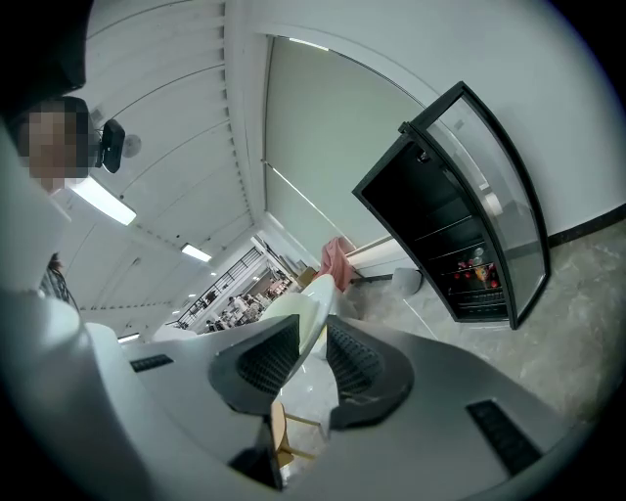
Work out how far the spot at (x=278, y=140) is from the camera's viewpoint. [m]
About 1.533 m from the camera.
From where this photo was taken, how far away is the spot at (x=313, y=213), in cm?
I'd estimate 217.3 cm.
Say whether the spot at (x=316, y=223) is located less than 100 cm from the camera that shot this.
No.
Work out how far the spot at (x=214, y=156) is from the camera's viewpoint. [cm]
158.3 cm, roughly.
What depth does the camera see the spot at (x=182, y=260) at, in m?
2.516 m.
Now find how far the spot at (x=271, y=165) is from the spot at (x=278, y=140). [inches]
Estimated: 20.1 in.
